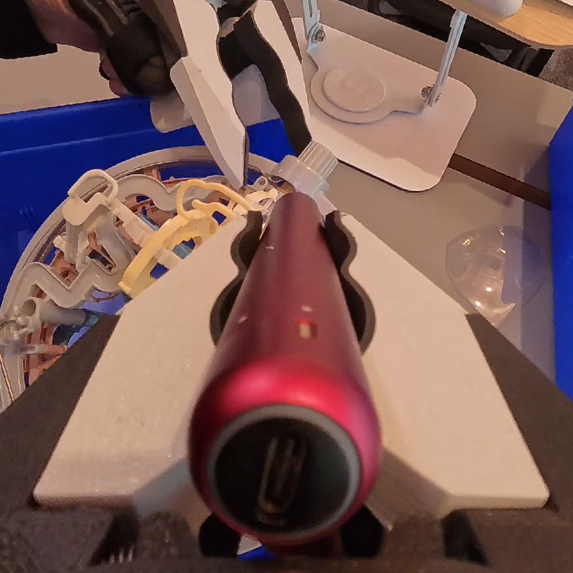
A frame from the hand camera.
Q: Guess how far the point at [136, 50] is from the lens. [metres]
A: 0.233
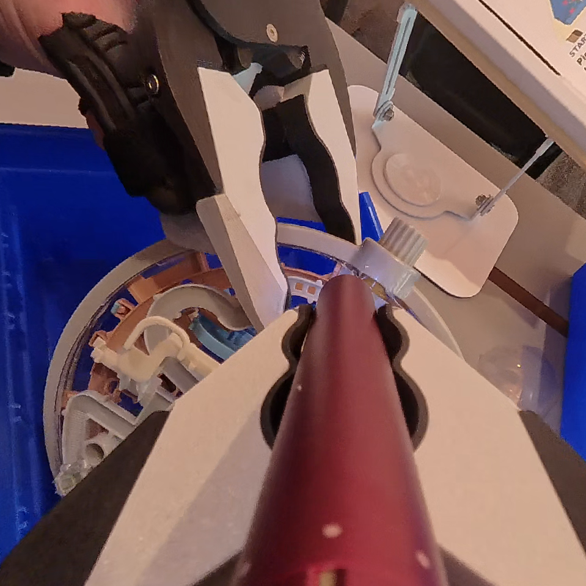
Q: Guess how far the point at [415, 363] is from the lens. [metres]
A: 0.104
